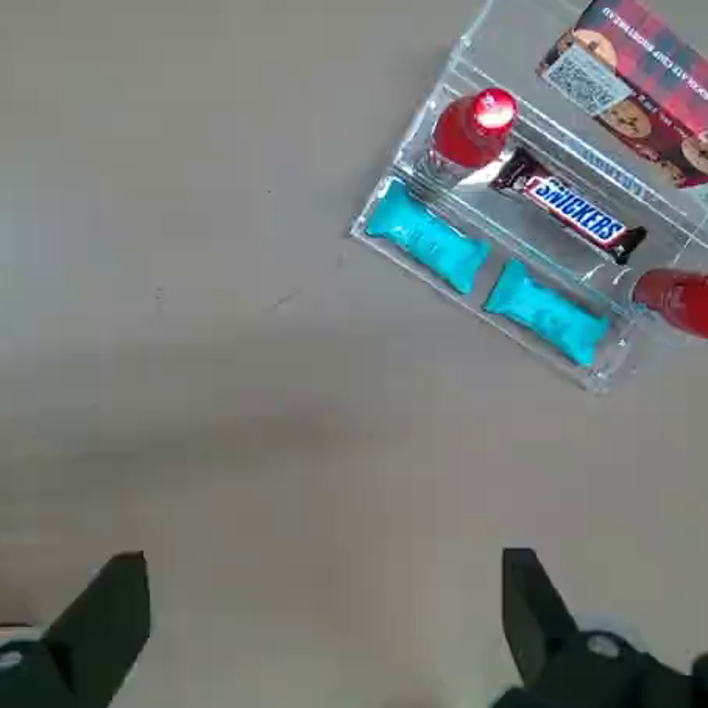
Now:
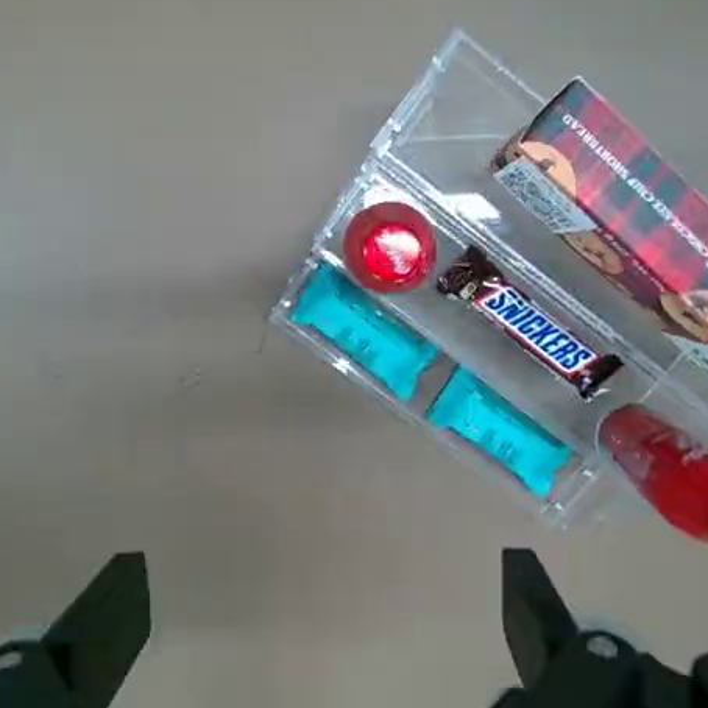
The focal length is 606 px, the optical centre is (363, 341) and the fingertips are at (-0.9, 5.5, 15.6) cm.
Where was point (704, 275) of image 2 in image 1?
out of view
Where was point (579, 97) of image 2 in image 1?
out of view
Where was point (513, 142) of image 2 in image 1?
[565, 36]
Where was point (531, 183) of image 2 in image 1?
[577, 69]
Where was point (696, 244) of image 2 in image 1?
[706, 96]
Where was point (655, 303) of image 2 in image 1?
[677, 153]
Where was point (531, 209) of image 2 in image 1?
[573, 99]
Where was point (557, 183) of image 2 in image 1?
[602, 59]
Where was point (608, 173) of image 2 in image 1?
[639, 49]
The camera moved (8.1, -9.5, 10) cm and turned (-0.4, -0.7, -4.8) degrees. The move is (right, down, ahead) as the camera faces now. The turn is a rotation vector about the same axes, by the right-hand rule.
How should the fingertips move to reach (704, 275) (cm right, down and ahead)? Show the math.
Match in image 1: out of view, so can't triangulate
Depth ~ 28.0 cm
Right of the camera ~ 15.9 cm
Down from the camera ~ -3.1 cm
From the fingertips = (right, down, depth) - fingertips = (15.9, -3.1, 28.0) - (-0.9, 5.5, 15.6) = (16.8, -8.6, 12.4) cm
Would closing now pinch that exact spot? no
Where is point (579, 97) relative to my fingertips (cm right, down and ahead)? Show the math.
Match in image 1: out of view, so can't triangulate
Depth ~ 27.1 cm
Right of the camera = (x - centre x) * depth / focal length = (579 - 363) * 27.1 / 606 = 9.7 cm
Down from the camera = (y - centre y) * depth / focal length = (97 - 341) * 27.1 / 606 = -10.9 cm
From the fingertips = (right, down, depth) - fingertips = (9.7, -10.9, 27.1) - (-0.9, 5.5, 15.6) = (10.6, -16.4, 11.5) cm
Would closing now pinch that exact spot? no
